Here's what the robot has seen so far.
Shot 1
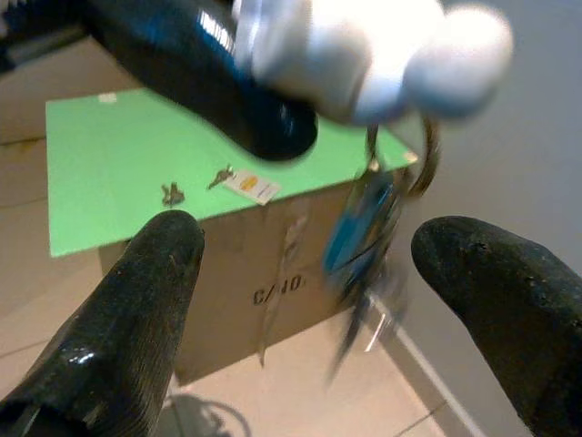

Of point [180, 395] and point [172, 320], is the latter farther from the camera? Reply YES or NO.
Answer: NO
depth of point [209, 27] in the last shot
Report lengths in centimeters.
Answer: 7.2 cm
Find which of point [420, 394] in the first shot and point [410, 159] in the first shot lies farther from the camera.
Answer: Point [420, 394] in the first shot
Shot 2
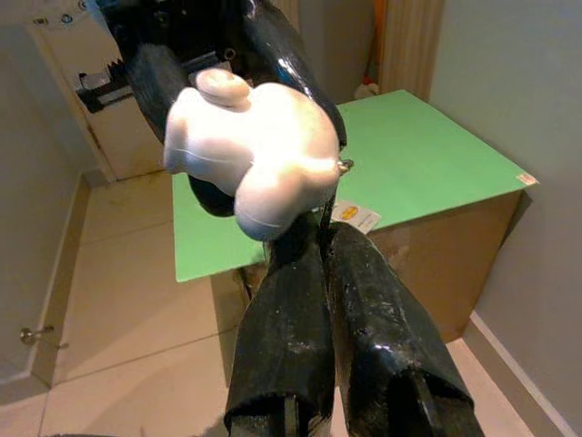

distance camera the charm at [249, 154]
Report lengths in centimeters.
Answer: 7.9 cm
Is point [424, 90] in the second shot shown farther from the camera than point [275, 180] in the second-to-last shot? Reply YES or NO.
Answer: YES
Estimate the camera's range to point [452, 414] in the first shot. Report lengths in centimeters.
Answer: 75.7 cm
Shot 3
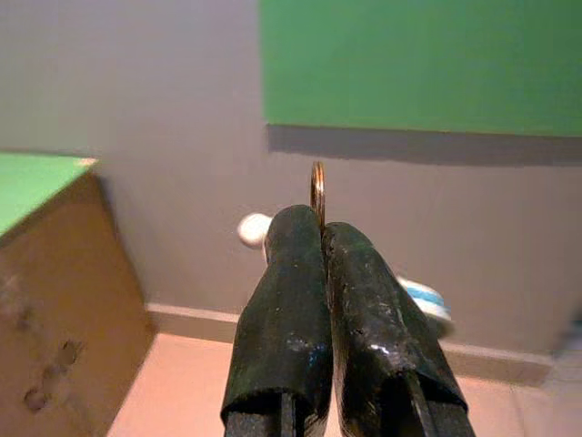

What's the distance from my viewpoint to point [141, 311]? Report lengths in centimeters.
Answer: 86.9 cm
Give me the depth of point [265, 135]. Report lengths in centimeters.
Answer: 57.2 cm
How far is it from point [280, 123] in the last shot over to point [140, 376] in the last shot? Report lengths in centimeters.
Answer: 67.9 cm
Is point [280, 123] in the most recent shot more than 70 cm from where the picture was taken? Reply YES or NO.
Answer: NO
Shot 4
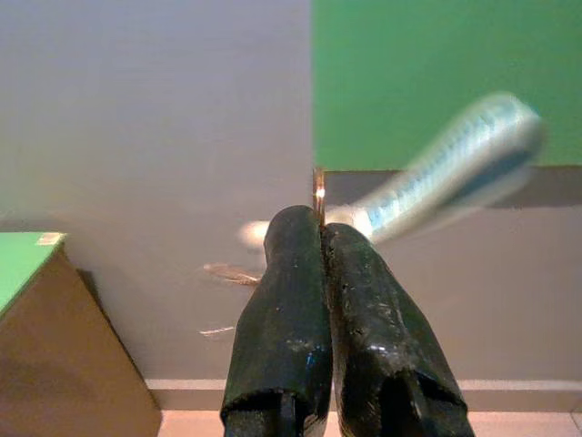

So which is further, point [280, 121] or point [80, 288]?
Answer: Point [80, 288]
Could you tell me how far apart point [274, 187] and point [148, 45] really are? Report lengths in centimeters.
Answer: 20.2 cm
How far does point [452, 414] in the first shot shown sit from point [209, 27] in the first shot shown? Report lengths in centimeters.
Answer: 89.1 cm
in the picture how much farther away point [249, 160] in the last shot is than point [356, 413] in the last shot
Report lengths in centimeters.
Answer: 37.4 cm
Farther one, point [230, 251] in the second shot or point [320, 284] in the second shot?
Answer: Point [230, 251] in the second shot
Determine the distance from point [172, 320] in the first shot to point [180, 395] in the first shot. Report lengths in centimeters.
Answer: 86.6 cm
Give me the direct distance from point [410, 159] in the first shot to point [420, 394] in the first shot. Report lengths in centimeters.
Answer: 53.8 cm
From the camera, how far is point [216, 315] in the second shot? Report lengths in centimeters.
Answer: 106.5 cm
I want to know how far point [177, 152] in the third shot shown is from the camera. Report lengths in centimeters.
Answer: 62.7 cm
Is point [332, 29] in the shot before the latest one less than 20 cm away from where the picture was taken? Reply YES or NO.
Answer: NO
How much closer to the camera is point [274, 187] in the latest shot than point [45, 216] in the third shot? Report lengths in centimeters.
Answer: 10.2 cm
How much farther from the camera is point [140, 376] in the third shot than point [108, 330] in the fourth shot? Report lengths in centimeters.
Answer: 19.3 cm
